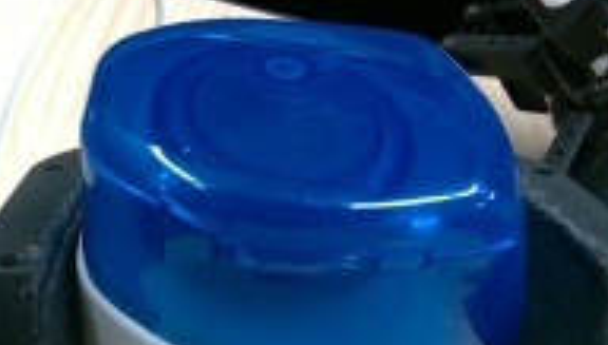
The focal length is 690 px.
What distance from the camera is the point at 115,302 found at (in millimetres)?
74

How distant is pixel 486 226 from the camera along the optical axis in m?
0.074

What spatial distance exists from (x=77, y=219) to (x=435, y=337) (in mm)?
44

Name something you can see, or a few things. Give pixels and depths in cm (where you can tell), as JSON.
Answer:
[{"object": "bottle", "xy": [302, 295], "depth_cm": 6.9}, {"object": "handle", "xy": [11, 30]}]

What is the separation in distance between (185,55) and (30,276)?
0.108 ft

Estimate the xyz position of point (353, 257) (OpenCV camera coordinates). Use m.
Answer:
(0.005, 0.008, 0.069)

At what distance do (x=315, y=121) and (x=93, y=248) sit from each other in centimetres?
2.9

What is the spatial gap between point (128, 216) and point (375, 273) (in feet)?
0.085

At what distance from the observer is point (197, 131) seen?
74mm

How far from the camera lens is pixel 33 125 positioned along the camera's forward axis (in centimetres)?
29.4

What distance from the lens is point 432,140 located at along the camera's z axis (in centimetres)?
7.8

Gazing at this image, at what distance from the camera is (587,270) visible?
78 millimetres

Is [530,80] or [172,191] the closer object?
[172,191]

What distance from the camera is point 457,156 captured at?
7.7 centimetres

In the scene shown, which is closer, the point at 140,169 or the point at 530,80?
the point at 140,169

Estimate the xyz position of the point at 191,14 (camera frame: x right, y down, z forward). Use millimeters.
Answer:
(-66, -92, 392)

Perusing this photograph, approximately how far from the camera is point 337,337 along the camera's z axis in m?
0.071
